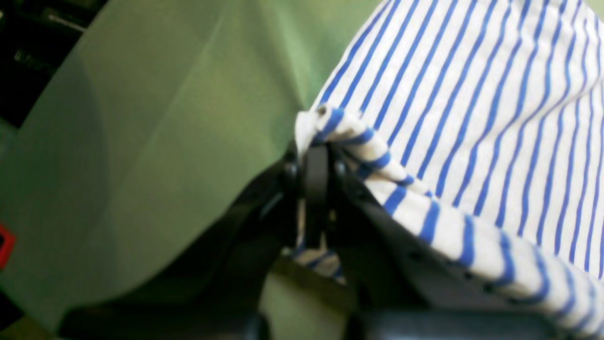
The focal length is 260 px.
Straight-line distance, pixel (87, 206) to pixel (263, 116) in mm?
155 millimetres
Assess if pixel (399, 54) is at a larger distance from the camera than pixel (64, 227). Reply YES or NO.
YES
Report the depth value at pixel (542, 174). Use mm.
222 millimetres
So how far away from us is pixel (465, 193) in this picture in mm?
212 millimetres
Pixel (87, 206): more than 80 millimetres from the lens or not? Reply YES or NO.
YES
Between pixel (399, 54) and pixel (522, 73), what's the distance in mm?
118 millimetres
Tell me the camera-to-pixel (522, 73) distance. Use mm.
238 millimetres
